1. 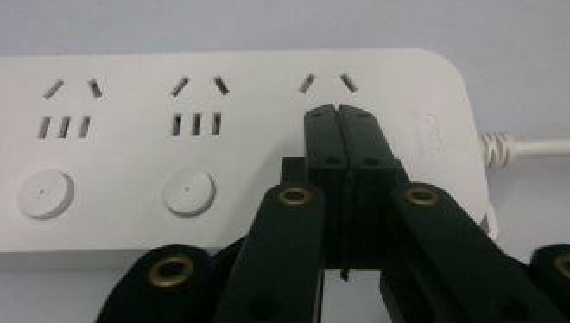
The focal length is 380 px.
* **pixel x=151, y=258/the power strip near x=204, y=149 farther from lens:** power strip near x=204, y=149
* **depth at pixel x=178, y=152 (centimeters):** 11.7
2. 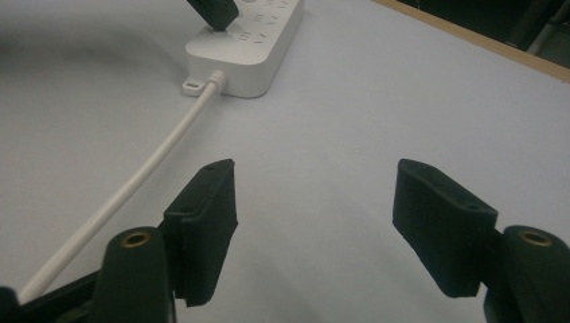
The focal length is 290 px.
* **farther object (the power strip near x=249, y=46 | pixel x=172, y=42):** pixel x=172, y=42
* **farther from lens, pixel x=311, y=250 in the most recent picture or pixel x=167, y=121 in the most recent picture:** pixel x=167, y=121 in the most recent picture
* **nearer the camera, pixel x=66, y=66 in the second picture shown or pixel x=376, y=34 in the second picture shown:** pixel x=66, y=66 in the second picture shown
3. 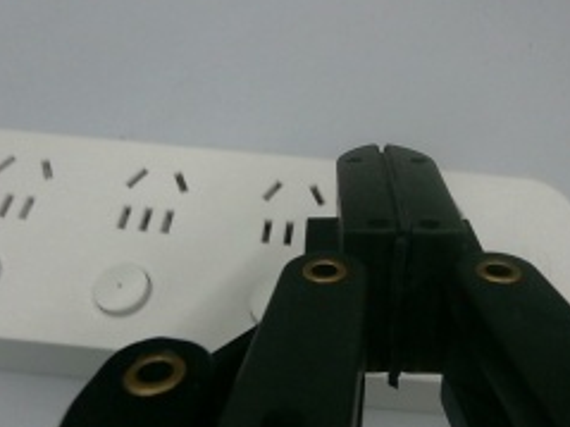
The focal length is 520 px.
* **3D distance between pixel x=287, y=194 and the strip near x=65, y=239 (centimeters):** 6.4
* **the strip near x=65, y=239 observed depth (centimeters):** 15.4
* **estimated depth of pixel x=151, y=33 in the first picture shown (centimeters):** 17.4
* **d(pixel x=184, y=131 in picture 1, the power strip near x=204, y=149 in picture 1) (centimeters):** 0.9
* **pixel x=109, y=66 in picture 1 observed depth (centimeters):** 13.1
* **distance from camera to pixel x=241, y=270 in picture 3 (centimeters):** 14.6
